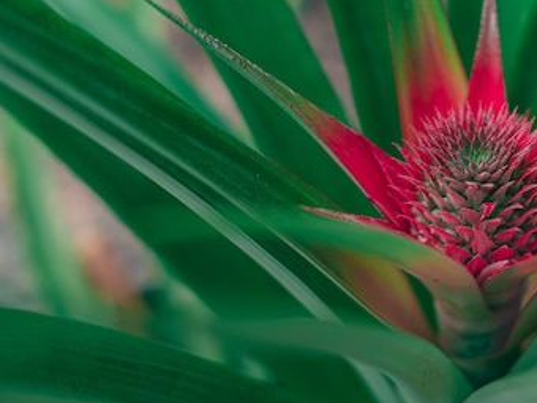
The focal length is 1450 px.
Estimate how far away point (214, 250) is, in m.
0.625
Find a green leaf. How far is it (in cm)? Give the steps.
Position in the image: (379, 354)
Edges: (231, 326), (465, 395)
Size in the image = sqrt((465 - 231)^2 + (395 - 326)^2) = 244 px
True size ≈ 8.3 cm
Distance from the camera = focal length * true size / size in the image = 1450 * 8.3 / 244 = 49.3 cm
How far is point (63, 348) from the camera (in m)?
0.472
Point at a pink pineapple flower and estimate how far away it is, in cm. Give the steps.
Position in the image: (465, 184)
Edges: (431, 13), (493, 369)
Size in the image = sqrt((493 - 431)^2 + (369 - 13)^2) = 361 px
True size ≈ 13.4 cm
Distance from the camera = focal length * true size / size in the image = 1450 * 13.4 / 361 = 53.8 cm
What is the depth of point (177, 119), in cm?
47.3
